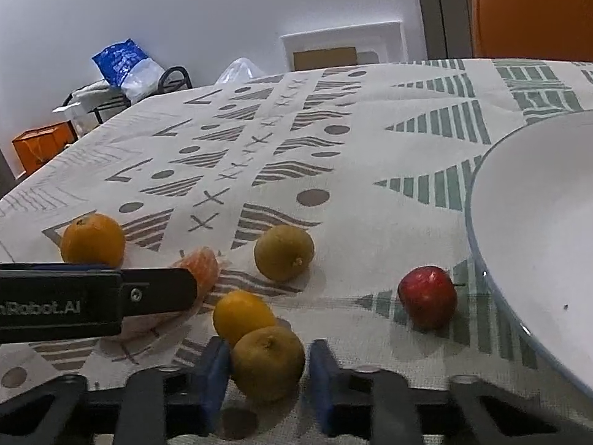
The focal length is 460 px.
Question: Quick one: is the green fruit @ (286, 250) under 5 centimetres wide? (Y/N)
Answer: Y.

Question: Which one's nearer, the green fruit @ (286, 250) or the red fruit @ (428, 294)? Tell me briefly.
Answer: The red fruit is the nearer one.

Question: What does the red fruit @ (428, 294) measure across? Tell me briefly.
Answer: 2.0 centimetres wide.

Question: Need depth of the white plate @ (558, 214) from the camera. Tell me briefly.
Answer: Around 18.5 centimetres.

